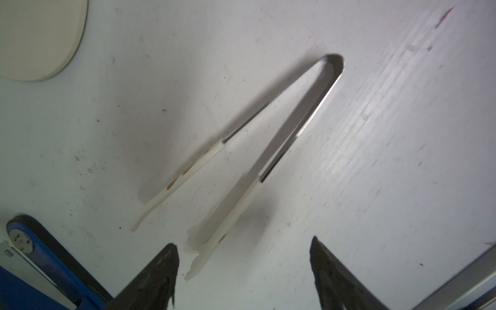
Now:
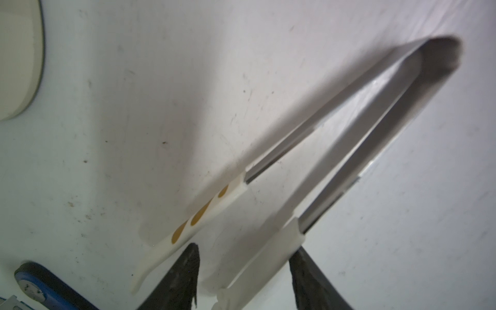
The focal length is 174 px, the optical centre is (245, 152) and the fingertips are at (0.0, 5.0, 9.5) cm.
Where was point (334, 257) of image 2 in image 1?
[283, 210]
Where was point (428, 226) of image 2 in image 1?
[344, 185]
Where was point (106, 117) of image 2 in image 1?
[122, 87]
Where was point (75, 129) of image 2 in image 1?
[94, 94]
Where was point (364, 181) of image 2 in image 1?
[302, 148]
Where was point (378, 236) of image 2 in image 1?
[312, 192]
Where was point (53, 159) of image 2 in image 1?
[70, 117]
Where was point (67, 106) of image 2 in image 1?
[91, 75]
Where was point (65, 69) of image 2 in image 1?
[96, 48]
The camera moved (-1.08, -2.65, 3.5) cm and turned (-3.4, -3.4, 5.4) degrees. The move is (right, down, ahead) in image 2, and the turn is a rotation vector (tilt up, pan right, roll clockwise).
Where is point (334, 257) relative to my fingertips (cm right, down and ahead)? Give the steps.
In image 1: (283, 210)
Lens distortion: small
With the camera's turn undone = (283, 210) rotated by (3.4, 3.4, -5.4) degrees = (298, 195)
Parallax in y = 195 − 257 = -62 px
Pixels from centre = 195 − 152 = 43 px
Depth = (focal length × move down − pixels from centre × move ahead) / parallax = (174 × (-2.65) − 43 × 3.5) / (-62) = (-461.1 − 150.5) / (-62) = -611.6 / (-62) = 9.9 cm
Right of the camera ≈ 5.1 cm
Down from the camera ≈ 5.5 cm
From the fingertips = (right, down, depth) − fingertips = (5.1, 5.5, 9.9) − (0.0, 5.0, 9.5) = (5.1, 0.5, 0.4) cm
Would the fingertips close on that exact spot? no
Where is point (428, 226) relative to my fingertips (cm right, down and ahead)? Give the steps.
In image 1: (344, 185)
Lens distortion: small
With the camera's turn undone = (344, 185) rotated by (3.4, 3.4, -5.4) degrees = (360, 165)
Parallax in x = 360 − 428 = -68 px
Pixels from centre = 360 − 245 = 115 px
Depth = (focal length × move right − pixels from centre × move ahead) / parallax = (174 × (-1.08) − 115 × 3.5) / (-68) = (-187.92 − 402.5) / (-68) = -590.42 / (-68) = 8.7 cm
Right of the camera ≈ 9.2 cm
Down from the camera ≈ 3.5 cm
From the fingertips = (right, down, depth) − fingertips = (9.2, 3.5, 8.7) − (0.0, 5.0, 9.5) = (9.2, -1.5, -0.8) cm
Would the fingertips close on that exact spot? no
